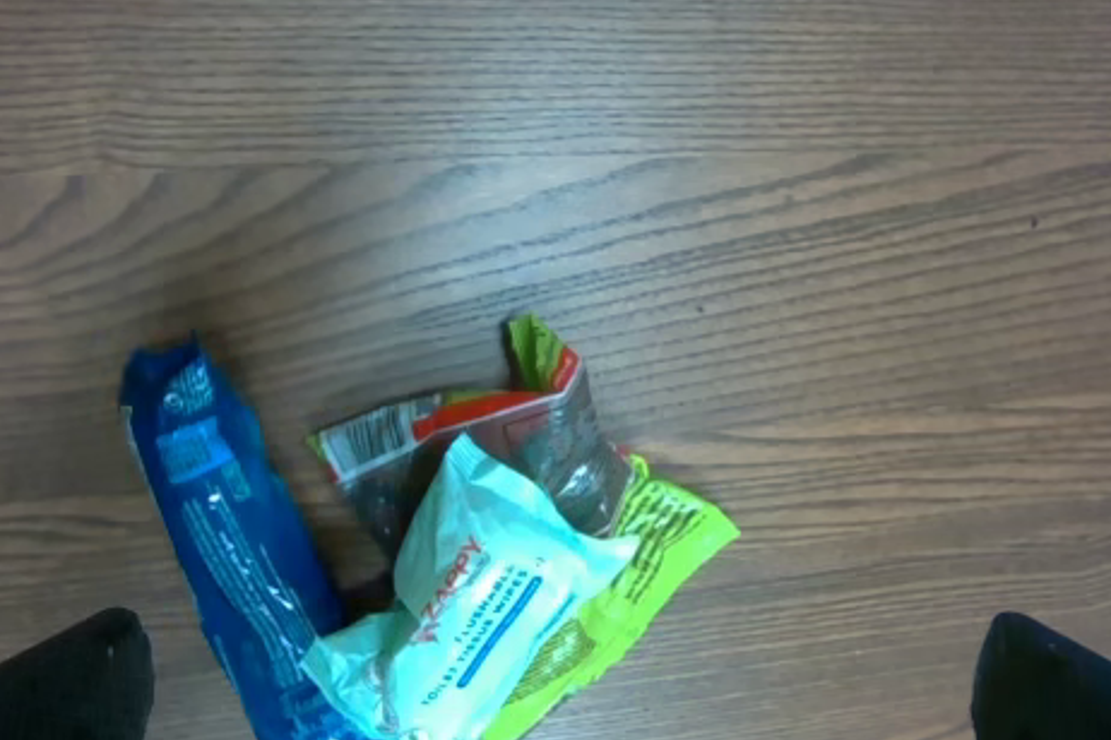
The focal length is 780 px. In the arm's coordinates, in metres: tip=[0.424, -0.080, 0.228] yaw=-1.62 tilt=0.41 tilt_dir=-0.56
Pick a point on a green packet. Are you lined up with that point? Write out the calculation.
Green packet: pixel (679, 524)
Where the gripper would land: (437, 414)
Gap right in the picture ≈ 0.104 m
Gap up in the picture ≈ -0.052 m
Picture right, in the arm's axes = (cos(yaw), sin(yaw)) = (cos(-1.62), sin(-1.62)) = (-0.049, -0.999)
Picture up, in the arm's axes = (-sin(yaw), cos(yaw)) = (0.999, -0.049)
Move = gap right × picture right + gap up × picture up = 0.104 × (-0.049, -0.999) + (-0.052) × (0.999, -0.049) = (-0.057, -0.101) m
Goal = tip + move = (0.424, -0.080) + (-0.057, -0.101) = (0.367, -0.181) m
Distance to move = √((-0.057)² + (-0.101)²) = 0.116 m
Lined up (within 0.02 m)? 0.116 ≥ 0.02, so no
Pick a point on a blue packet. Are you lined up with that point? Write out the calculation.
Blue packet: pixel (268, 606)
Where the gripper would land: (437, 414)
Gap right in the picture ≈ -0.062 m
Gap up in the picture ≈ -0.070 m
Picture right, in the arm's axes = (cos(yaw), sin(yaw)) = (cos(-1.62), sin(-1.62)) = (-0.049, -0.999)
Picture up, in the arm's axes = (-sin(yaw), cos(yaw)) = (0.999, -0.049)
Move = gap right × picture right + gap up × picture up = -0.062 × (-0.049, -0.999) + (-0.070) × (0.999, -0.049) = (-0.067, 0.065) m
Goal = tip + move = (0.424, -0.080) + (-0.067, 0.065) = (0.357, -0.015) m
Distance to move = √((-0.067)² + 0.065²) = 0.093 m
Lined up (within 0.02 m)? 0.093 ≥ 0.02, so no
